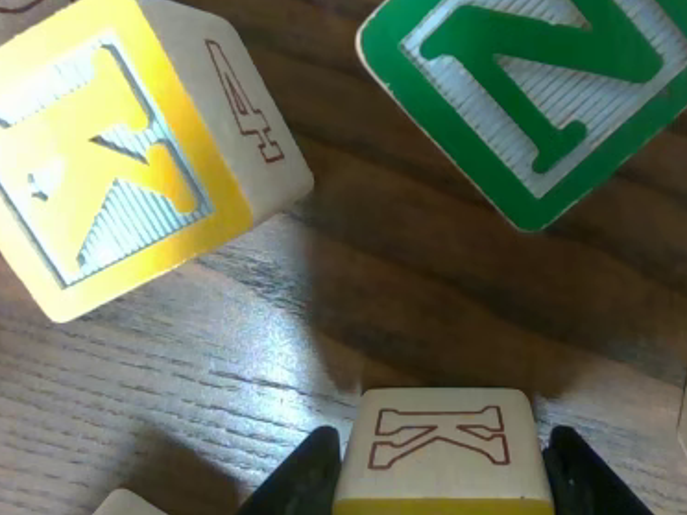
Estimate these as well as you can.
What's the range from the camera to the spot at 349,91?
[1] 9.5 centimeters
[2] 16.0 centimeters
[1]
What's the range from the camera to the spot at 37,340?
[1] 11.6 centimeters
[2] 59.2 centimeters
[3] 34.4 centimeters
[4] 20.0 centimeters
[1]
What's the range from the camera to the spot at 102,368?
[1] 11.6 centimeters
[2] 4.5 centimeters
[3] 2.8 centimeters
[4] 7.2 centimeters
[1]
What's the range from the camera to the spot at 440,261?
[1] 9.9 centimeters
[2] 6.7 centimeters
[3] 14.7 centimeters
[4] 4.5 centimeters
[1]
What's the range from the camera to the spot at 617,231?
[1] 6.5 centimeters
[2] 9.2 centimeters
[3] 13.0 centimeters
[2]
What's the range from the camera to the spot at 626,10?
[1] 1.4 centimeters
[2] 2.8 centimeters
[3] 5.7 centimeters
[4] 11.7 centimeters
[3]
